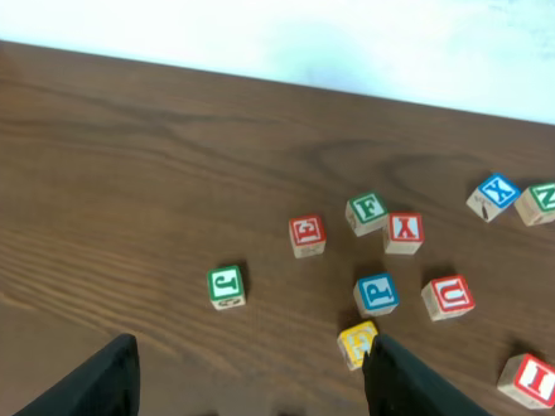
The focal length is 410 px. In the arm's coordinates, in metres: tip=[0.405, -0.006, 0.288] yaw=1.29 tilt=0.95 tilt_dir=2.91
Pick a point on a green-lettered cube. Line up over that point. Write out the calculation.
Green-lettered cube: at (225, 281)
Where the gripper would land: (270, 411)
Gap right in the picture ≈ -0.040 m
Gap up in the picture ≈ 0.108 m
Picture right, in the arm's axes = (cos(yaw), sin(yaw)) = (cos(1.29), sin(1.29)) = (0.277, 0.961)
Picture up, in the arm's axes = (-sin(yaw), cos(yaw)) = (-0.961, 0.277)
Move = gap right × picture right + gap up × picture up = -0.040 × (0.277, 0.961) + 0.108 × (-0.961, 0.277) = (-0.115, -0.009) m
Goal = tip + move = (0.405, -0.006) + (-0.115, -0.009) = (0.290, -0.015) m
Length of the move = √((-0.115)² + (-0.009)²) = 0.115 m
Already lined up (within 0.02 m)? 0.115 ≥ 0.02, so no
